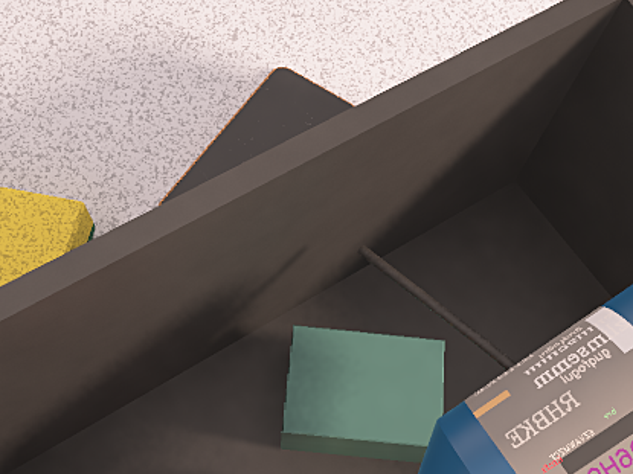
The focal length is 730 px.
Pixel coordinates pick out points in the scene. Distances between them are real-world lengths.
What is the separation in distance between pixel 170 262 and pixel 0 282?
0.166m

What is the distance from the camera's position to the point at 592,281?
476 millimetres

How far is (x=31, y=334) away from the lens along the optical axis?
0.289 meters

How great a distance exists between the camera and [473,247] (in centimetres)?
48.2

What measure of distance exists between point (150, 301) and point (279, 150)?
90mm

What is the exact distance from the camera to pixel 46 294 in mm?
273

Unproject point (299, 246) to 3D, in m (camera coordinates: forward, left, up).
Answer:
(0.377, 0.009, -0.005)

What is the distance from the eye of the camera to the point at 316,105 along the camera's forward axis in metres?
0.519

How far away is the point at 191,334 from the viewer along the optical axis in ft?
1.279

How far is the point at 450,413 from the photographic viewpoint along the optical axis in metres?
0.280

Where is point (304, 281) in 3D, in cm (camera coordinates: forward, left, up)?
(42.5, 0.7, -2.6)

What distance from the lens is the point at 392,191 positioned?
0.391m
